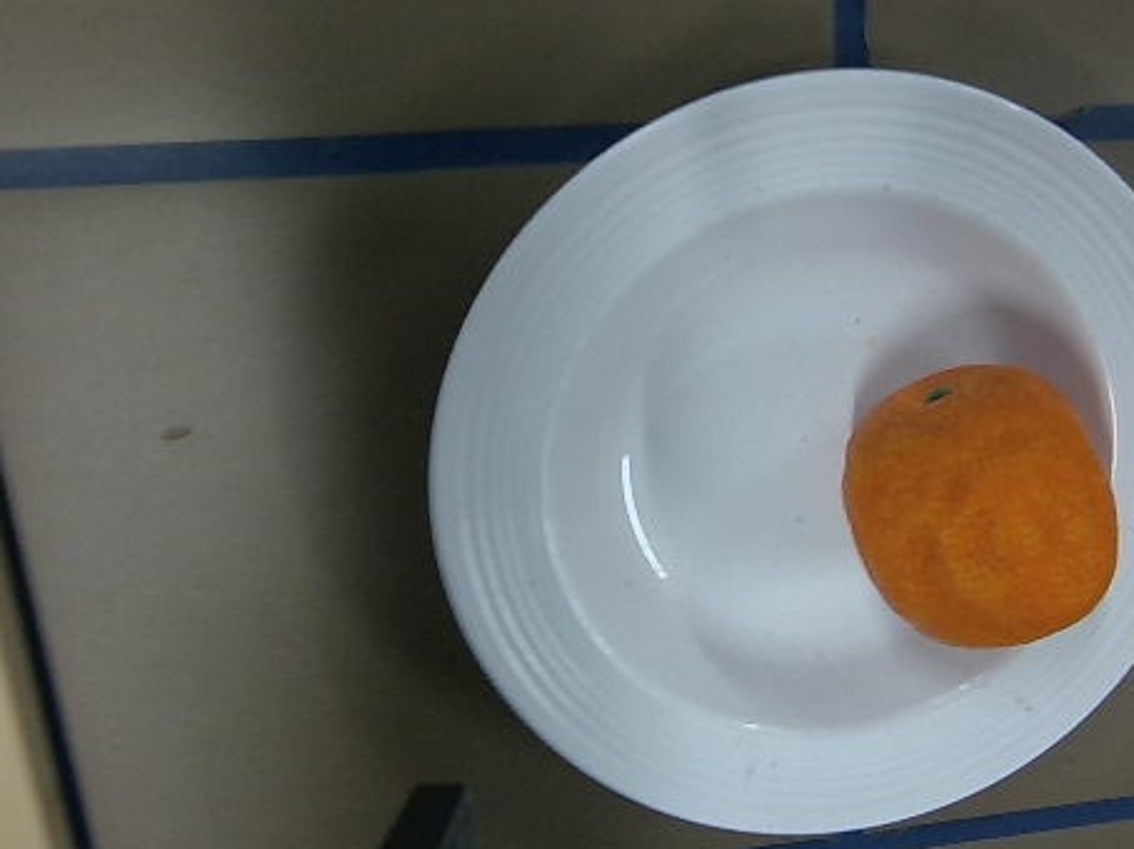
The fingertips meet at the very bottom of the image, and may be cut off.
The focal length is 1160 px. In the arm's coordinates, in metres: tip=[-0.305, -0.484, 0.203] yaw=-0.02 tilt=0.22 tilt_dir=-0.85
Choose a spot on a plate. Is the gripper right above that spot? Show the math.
Plate: pixel (668, 518)
Going straight down, the gripper lands at: (670, 420)
Gap right in the image ≈ 0.000 m
Gap up in the image ≈ -0.032 m
Image right, in the arm's axes = (cos(yaw), sin(yaw)) = (cos(-0.02), sin(-0.02)) = (1.000, -0.020)
Image up, in the arm's axes = (-sin(yaw), cos(yaw)) = (0.020, 1.000)
Move = gap right * image right + gap up * image up = 0.000 * (1.000, -0.020) + (-0.032) * (0.020, 1.000) = (-0.001, -0.032) m
New position = tip + move = (-0.305, -0.484) + (-0.001, -0.032) = (-0.306, -0.516) m
Distance to move = sqrt((-0.001)^2 + (-0.032)^2) = 0.032 m
Lined up (within 0.02 m)? 0.032 >= 0.02, so no
